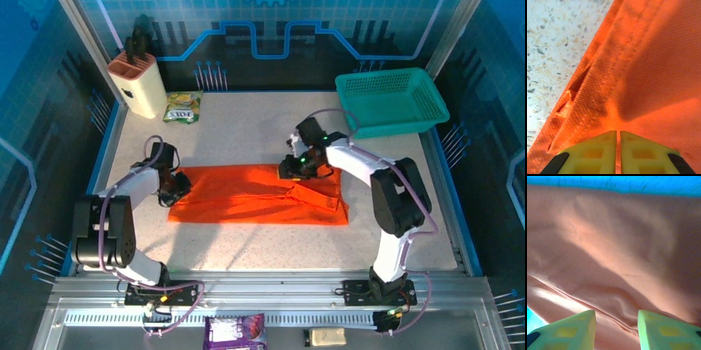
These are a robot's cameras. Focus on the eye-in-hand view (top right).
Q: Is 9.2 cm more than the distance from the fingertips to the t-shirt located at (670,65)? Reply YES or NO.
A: YES
